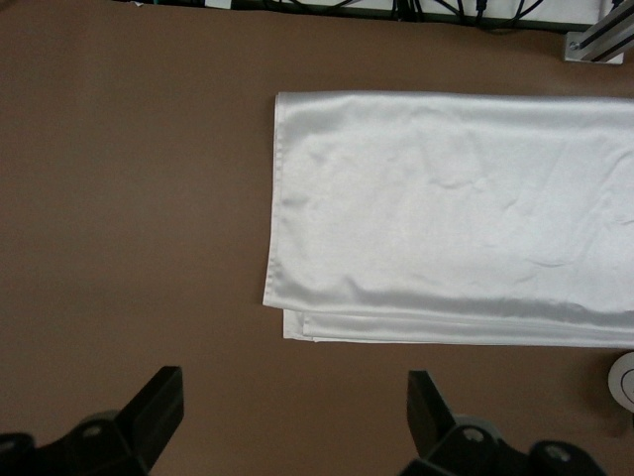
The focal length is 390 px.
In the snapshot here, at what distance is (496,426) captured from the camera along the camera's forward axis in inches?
22.21

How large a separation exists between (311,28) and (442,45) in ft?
0.629

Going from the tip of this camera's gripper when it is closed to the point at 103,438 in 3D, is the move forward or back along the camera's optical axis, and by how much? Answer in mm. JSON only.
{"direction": "back", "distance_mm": 63}

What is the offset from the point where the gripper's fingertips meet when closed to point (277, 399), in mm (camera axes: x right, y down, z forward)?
(-53, 172, 407)

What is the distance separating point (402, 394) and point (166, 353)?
1.172 ft

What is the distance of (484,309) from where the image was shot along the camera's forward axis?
55.2 cm

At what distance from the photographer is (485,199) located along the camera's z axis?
553 millimetres

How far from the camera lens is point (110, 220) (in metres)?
0.572

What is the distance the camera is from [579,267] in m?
0.549

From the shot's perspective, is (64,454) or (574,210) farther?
(574,210)

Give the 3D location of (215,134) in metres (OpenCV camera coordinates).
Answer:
(-0.154, -0.159, 0.565)

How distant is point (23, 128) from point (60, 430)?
0.460 m

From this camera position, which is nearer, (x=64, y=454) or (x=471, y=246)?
(x=64, y=454)

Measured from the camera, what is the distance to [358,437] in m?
0.570

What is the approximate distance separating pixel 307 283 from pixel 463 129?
0.315 metres

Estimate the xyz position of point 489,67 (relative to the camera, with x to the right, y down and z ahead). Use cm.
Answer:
(24.6, -25.2, 55.2)

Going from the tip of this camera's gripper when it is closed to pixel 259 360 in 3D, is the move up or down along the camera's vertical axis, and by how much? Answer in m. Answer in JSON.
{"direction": "down", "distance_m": 0.114}

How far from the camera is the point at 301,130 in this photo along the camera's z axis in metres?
0.548

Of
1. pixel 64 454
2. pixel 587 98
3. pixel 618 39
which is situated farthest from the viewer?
pixel 587 98

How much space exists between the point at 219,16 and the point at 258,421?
23.78 inches

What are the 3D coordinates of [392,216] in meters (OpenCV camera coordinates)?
(0.105, -0.037, 0.558)

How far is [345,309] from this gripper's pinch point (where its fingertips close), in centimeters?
39.6

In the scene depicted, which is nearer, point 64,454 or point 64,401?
point 64,454

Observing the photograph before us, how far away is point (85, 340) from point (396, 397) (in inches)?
18.72

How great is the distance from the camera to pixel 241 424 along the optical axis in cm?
57.4

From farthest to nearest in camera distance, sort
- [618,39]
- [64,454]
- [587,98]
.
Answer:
[587,98]
[618,39]
[64,454]

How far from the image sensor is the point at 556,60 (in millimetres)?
549
